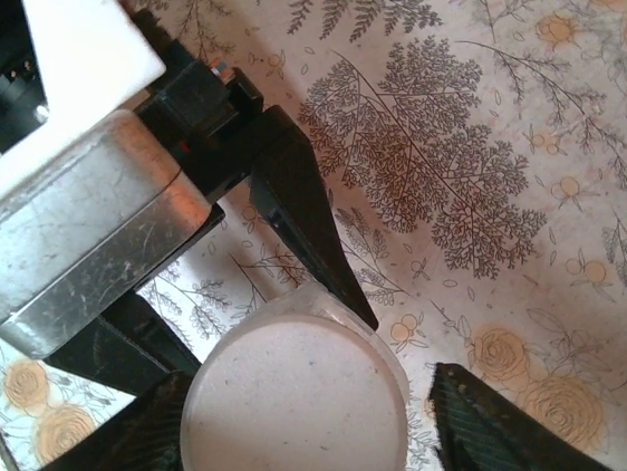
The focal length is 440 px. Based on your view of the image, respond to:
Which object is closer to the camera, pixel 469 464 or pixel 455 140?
pixel 469 464

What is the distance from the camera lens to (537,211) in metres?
0.237

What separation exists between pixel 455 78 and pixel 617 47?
0.299 ft

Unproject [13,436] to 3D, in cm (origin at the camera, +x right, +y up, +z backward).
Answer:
(-17.1, -11.5, -24.0)

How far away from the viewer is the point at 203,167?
5.25 inches

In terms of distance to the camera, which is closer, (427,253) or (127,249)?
(127,249)

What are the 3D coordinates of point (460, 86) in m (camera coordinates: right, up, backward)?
(0.084, 0.085, -0.251)

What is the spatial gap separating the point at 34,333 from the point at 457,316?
0.203m

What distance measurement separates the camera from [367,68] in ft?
0.842

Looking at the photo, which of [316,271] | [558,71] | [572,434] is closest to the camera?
[316,271]

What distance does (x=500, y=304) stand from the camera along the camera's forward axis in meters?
0.231

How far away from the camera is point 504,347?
228 mm

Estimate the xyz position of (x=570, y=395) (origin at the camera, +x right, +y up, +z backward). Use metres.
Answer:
(0.132, -0.082, -0.222)

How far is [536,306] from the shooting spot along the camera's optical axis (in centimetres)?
23.0

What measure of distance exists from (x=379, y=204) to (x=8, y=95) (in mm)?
175

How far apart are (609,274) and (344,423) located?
0.684ft

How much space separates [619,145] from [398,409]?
0.231 meters

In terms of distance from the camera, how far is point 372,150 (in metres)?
0.249

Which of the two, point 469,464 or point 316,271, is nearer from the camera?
point 469,464

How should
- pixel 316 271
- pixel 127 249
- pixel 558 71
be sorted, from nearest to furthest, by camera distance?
1. pixel 127 249
2. pixel 316 271
3. pixel 558 71

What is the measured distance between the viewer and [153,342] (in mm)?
137

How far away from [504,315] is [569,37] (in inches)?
6.42

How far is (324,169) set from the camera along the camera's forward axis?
250mm
